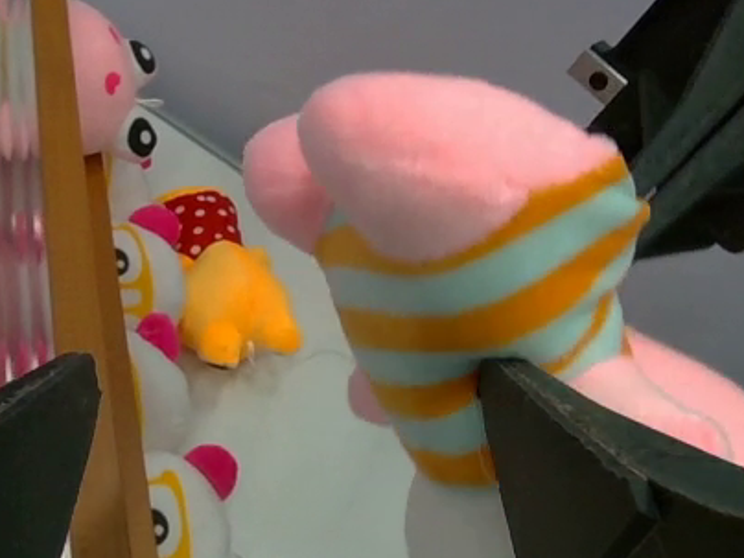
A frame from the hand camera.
Does the pink stuffed toy seen at (468,223) lie on the left-hand or right-hand side of the gripper? right
